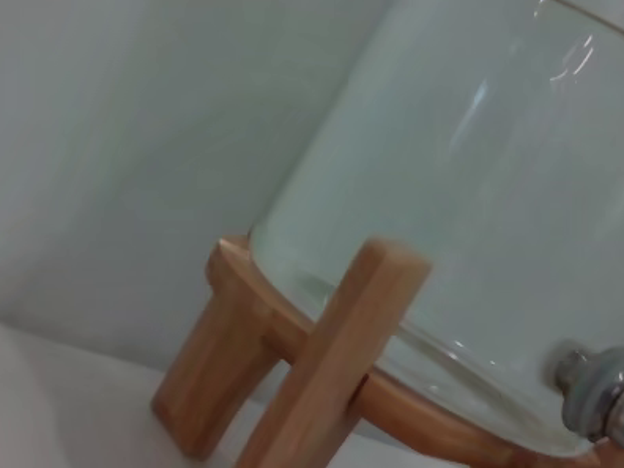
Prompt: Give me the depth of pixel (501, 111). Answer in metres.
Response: 0.303 metres

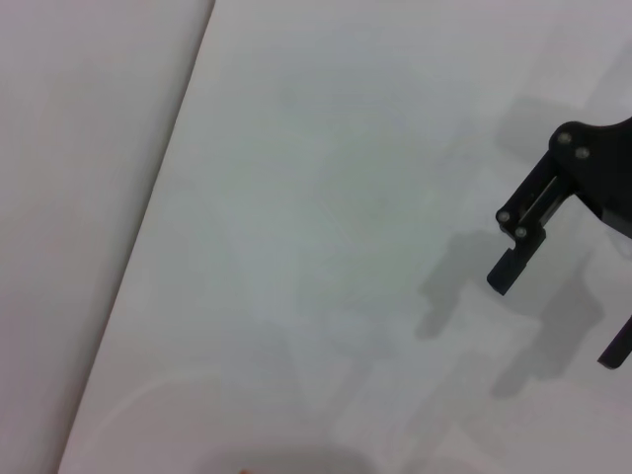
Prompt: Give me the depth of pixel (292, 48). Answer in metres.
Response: 0.477 metres

